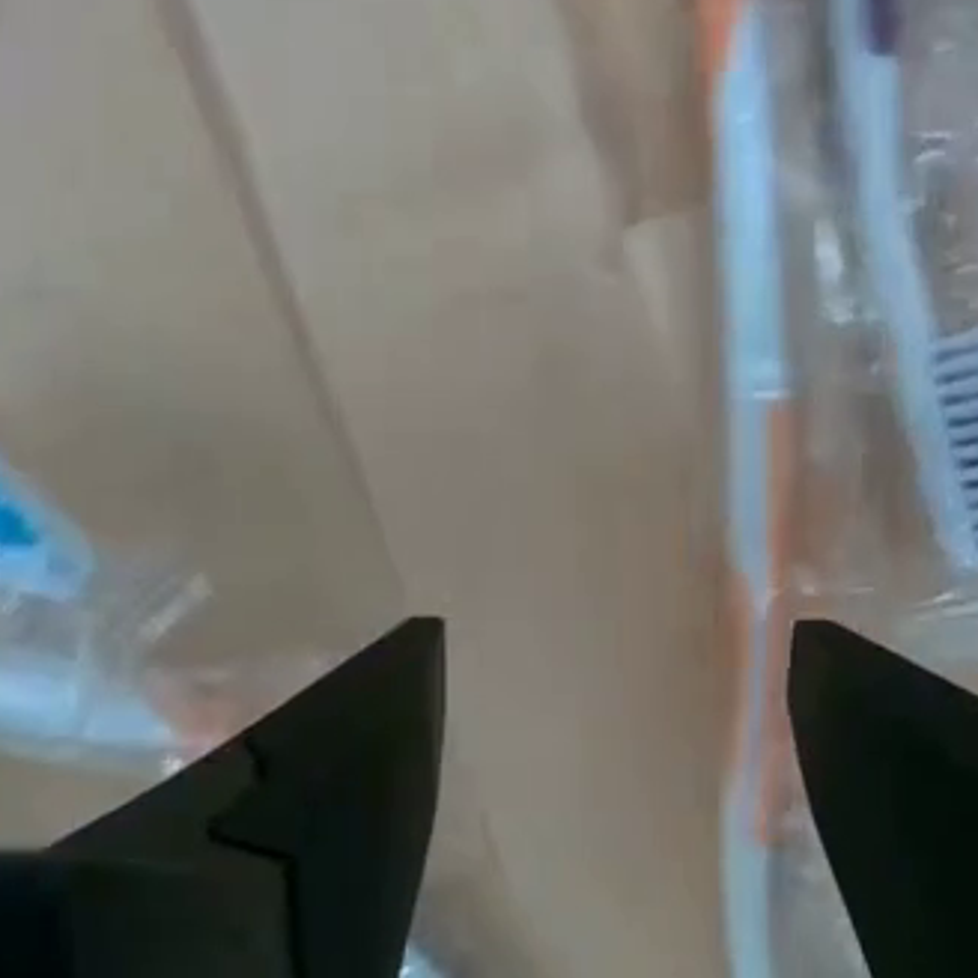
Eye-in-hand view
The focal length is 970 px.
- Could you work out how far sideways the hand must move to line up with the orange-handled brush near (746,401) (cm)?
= right 1.9
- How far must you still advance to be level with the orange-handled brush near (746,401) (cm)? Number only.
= 3.1
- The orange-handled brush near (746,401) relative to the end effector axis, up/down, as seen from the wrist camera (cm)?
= up 2.1
